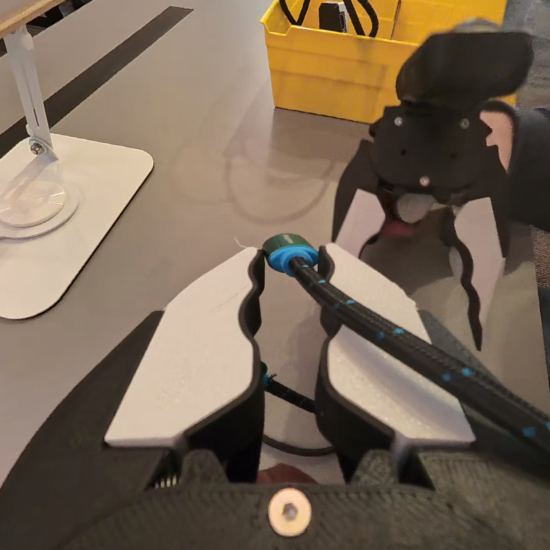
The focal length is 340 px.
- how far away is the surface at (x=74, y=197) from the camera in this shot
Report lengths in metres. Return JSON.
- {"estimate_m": 0.361}
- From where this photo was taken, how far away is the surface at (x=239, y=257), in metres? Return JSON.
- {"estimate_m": 0.117}
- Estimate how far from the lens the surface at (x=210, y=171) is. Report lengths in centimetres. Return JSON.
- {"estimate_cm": 39.4}
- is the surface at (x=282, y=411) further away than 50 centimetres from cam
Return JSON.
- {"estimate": false}
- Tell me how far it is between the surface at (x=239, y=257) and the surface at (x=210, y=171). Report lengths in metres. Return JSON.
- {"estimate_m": 0.305}
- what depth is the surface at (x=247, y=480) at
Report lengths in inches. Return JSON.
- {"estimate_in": 8.8}
